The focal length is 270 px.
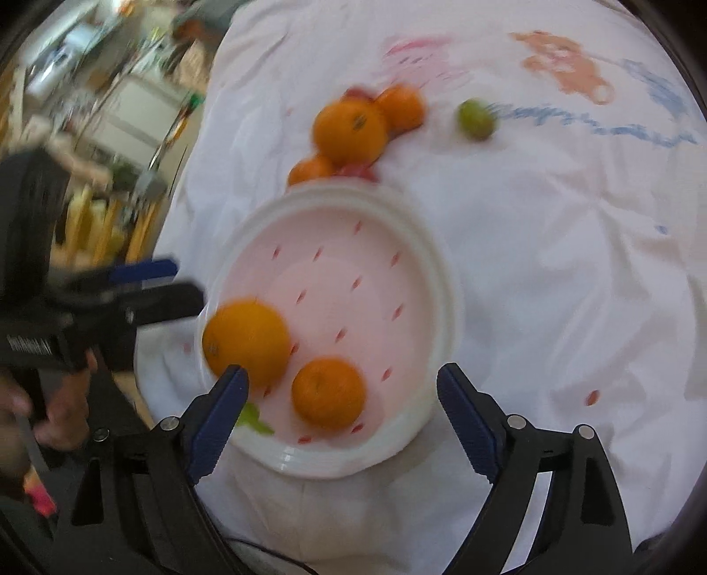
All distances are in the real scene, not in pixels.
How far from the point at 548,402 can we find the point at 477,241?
10.4 centimetres

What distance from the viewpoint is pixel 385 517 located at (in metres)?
0.121

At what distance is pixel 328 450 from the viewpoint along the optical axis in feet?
0.482

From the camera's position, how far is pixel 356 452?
0.138 m

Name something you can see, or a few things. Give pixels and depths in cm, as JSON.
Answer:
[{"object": "small tangerine", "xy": [328, 392], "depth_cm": 14.2}, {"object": "green fruit", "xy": [476, 118], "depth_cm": 15.3}, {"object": "pink strawberry-pattern bowl", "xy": [442, 274], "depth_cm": 14.3}]

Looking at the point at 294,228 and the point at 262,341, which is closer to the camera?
the point at 262,341

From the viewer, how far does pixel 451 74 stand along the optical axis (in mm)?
188

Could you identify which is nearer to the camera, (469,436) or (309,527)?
(469,436)

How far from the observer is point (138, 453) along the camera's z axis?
0.170 feet

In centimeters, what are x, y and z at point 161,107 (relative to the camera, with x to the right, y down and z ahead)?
(-166.8, -172.3, 163.7)

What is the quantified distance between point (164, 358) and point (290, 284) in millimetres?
156

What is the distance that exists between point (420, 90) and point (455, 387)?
257 mm

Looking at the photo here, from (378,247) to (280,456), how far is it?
152mm

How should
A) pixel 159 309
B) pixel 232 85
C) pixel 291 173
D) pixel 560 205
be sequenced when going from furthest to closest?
pixel 232 85 > pixel 291 173 > pixel 560 205 > pixel 159 309

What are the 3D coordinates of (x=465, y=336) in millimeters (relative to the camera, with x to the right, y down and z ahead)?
(70, 24, 144)

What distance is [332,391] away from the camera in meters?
0.141

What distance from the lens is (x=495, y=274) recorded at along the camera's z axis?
0.141m

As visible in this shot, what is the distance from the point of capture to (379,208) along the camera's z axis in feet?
0.561
